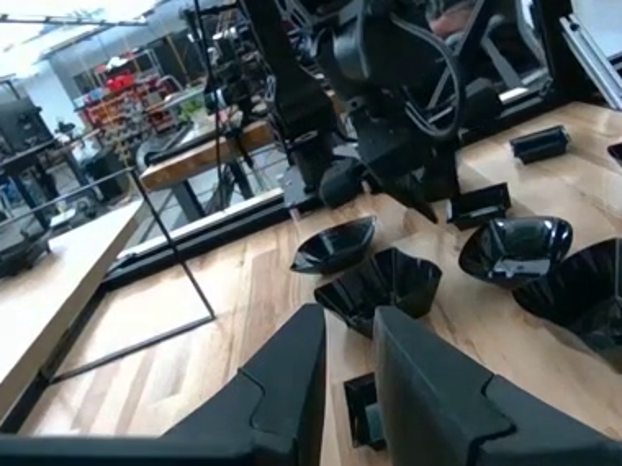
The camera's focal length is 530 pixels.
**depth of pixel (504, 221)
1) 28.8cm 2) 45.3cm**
2

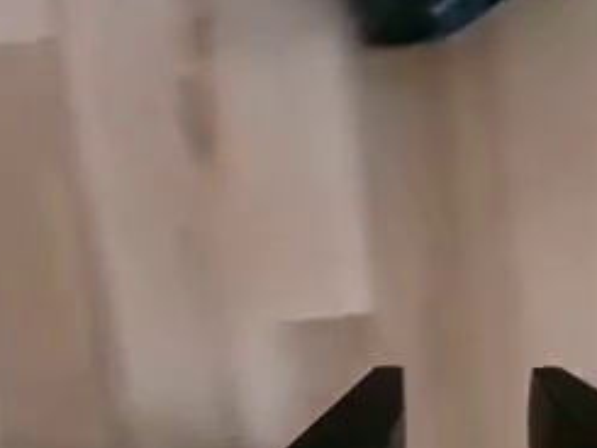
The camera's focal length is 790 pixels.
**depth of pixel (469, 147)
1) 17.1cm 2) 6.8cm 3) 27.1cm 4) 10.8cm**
3

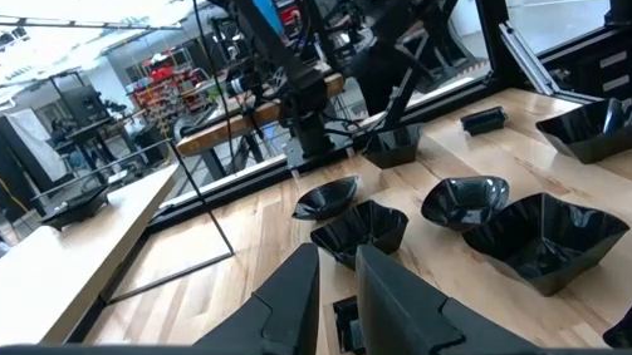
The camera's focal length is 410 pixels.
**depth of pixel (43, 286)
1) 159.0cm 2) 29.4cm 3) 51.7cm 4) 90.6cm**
2

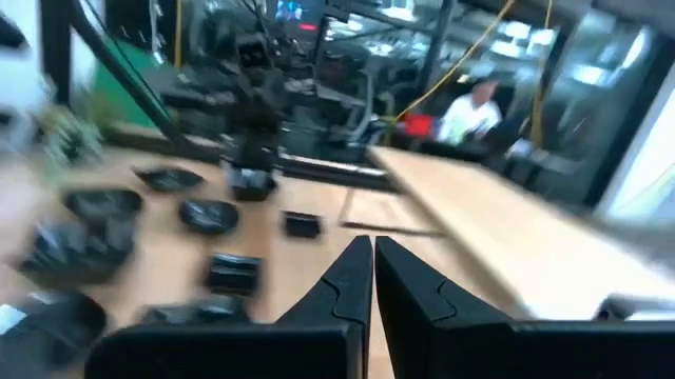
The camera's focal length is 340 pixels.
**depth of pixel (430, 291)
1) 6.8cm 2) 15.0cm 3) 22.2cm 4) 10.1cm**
1

